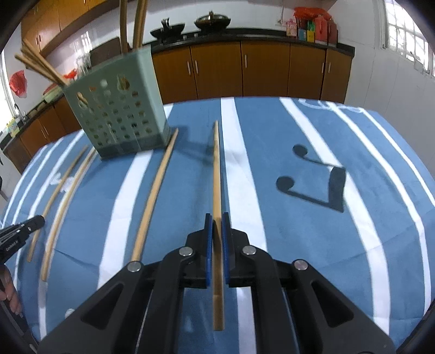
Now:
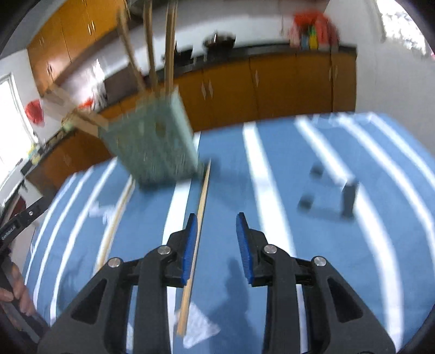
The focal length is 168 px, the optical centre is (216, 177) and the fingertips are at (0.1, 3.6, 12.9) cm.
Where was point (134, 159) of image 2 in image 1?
[95, 123]
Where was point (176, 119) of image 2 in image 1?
[141, 74]
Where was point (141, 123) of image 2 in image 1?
[104, 78]
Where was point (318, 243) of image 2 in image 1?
[296, 232]
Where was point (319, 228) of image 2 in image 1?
[297, 215]
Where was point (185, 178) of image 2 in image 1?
[148, 148]
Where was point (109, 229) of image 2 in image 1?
[64, 200]
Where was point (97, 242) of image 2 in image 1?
[52, 214]
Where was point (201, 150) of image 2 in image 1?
[171, 120]
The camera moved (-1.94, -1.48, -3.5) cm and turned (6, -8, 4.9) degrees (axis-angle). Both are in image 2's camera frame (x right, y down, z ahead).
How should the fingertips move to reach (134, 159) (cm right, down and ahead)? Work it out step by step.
In image 1: (95, 123)
Lens distortion: too large to triangulate
Depth by eye ≈ 24.9 cm
Right of the camera ≈ -13.3 cm
Down from the camera ≈ -2.9 cm
From the fingertips = (right, down, depth) - fingertips = (-13.3, -2.9, 24.9) - (0.1, 3.6, 12.9) = (-13.4, -6.5, 12.0) cm
Between the fingers? no
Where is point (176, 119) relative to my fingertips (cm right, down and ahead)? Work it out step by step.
In image 1: (141, 74)
Lens distortion: too large to triangulate
Depth by eye ≈ 21.0 cm
Right of the camera ≈ -5.4 cm
Down from the camera ≈ -7.8 cm
From the fingertips = (right, down, depth) - fingertips = (-5.4, -7.8, 21.0) - (0.1, 3.6, 12.9) = (-5.5, -11.4, 8.1) cm
Between the fingers? no
